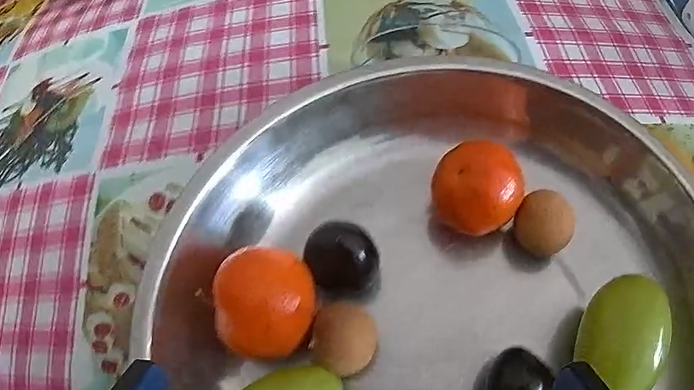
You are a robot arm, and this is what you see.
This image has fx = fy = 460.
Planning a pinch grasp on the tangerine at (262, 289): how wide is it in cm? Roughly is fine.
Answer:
3 cm
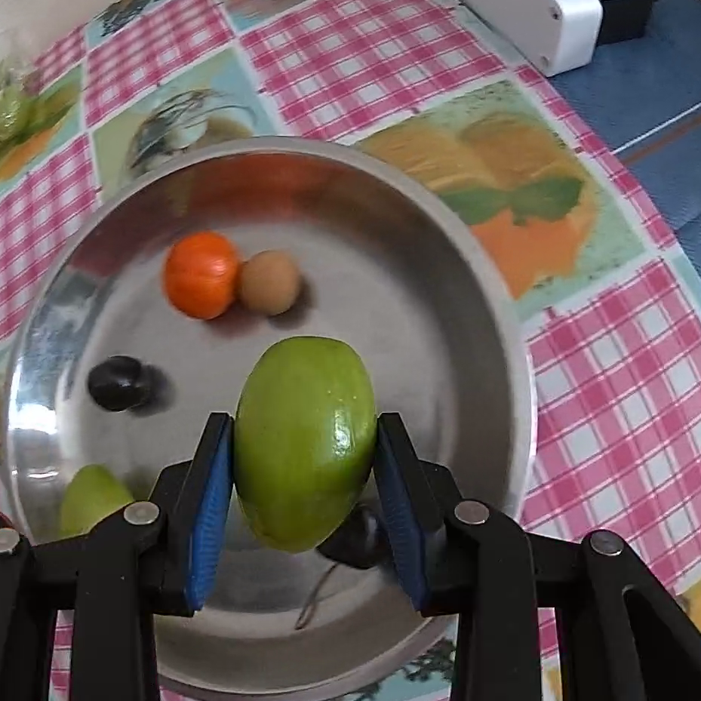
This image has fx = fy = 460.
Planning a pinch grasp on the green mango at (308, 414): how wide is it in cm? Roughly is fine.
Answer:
3 cm
